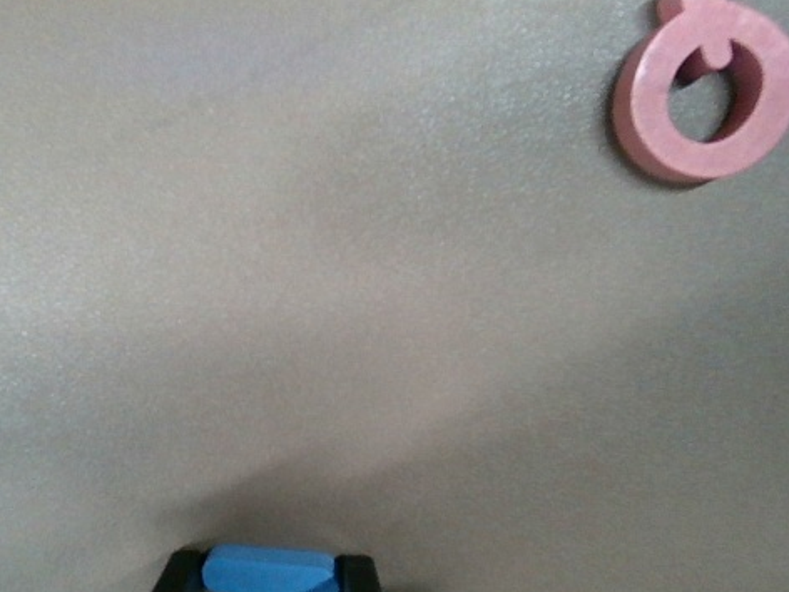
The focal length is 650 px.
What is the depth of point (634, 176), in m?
0.136
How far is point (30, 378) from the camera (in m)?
0.146
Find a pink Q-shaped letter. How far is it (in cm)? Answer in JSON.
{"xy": [711, 34], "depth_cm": 12.5}
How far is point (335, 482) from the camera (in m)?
0.149
